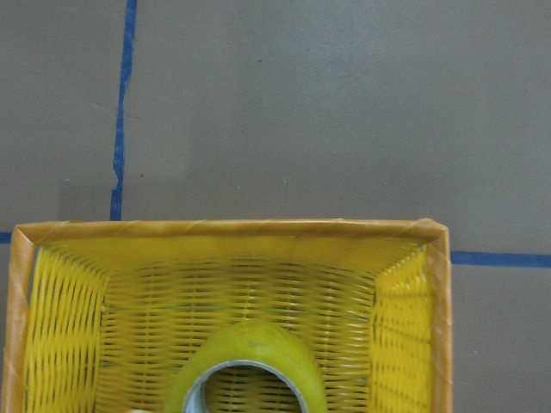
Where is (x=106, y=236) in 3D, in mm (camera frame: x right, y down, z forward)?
(-114, 21, 267)

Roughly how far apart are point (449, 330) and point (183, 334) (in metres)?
0.192

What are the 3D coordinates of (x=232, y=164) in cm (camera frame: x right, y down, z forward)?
(-3.7, -3.4, 33.1)

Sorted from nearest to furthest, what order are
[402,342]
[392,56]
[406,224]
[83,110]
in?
1. [406,224]
2. [402,342]
3. [392,56]
4. [83,110]

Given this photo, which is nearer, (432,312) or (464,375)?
(432,312)

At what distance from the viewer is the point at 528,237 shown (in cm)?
30.4

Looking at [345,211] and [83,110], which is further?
[83,110]

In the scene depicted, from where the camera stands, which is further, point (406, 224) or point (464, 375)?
point (464, 375)

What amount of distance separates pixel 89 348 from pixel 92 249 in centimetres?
8.4

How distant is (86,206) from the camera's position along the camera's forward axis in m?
0.340

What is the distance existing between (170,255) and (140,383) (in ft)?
0.343

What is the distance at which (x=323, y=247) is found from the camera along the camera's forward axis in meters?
0.275

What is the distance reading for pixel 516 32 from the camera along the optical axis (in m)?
0.316

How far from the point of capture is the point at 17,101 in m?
0.355

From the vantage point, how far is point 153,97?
342mm

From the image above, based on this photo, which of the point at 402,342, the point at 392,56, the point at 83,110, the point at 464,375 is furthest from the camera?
the point at 83,110

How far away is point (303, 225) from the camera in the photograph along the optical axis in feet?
0.835

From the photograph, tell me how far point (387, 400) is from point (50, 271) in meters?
0.256

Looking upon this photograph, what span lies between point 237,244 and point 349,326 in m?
0.109

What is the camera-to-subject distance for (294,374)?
255 millimetres

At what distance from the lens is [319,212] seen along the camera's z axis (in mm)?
321

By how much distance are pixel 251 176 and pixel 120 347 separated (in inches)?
6.73

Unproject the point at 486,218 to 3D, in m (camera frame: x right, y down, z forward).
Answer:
(0.163, 0.011, 0.308)
